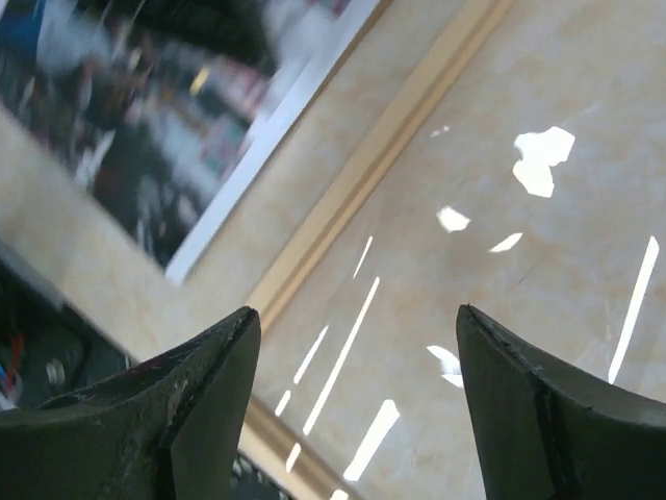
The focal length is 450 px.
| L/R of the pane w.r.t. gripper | right |
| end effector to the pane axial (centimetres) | 12.4 |
